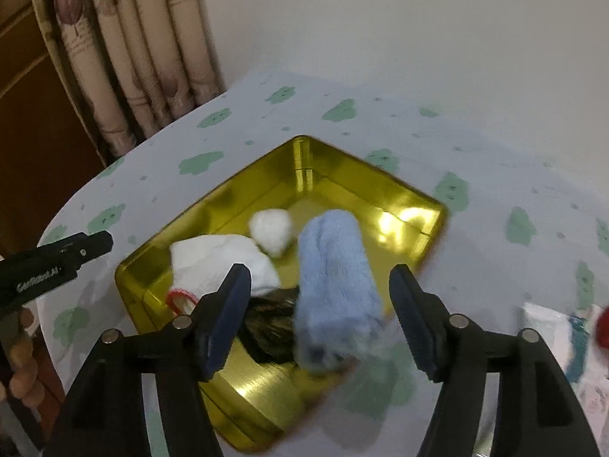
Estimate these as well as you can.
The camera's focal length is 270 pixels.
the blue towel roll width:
1.8 inches.
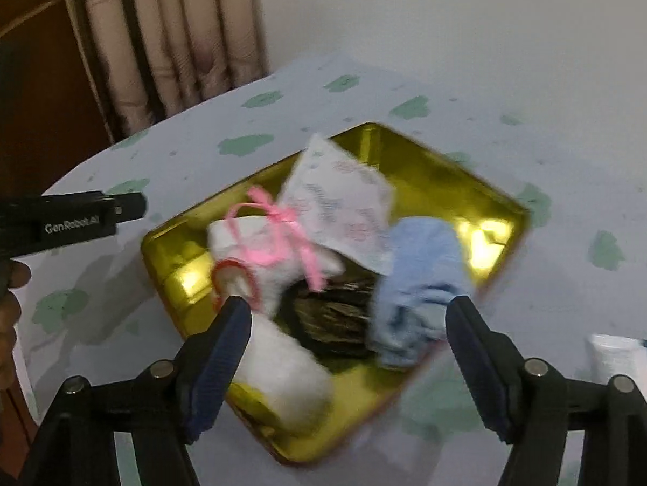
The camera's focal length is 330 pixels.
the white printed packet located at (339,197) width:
3.0 inches.
